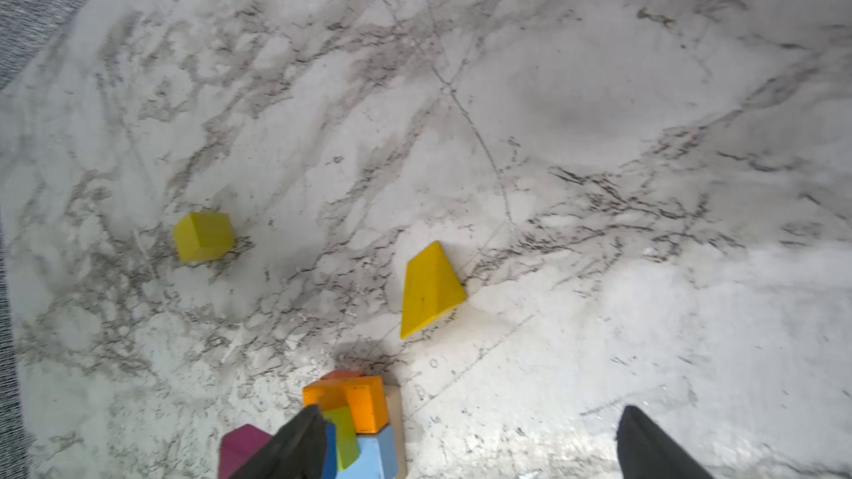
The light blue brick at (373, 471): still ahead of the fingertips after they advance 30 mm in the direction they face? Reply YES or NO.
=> YES
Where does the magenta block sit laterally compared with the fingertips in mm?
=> left 112 mm
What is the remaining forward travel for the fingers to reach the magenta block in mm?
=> ~47 mm
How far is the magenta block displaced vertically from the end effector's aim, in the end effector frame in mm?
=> down 76 mm
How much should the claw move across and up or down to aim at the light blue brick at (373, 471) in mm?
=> left 60 mm; down 129 mm
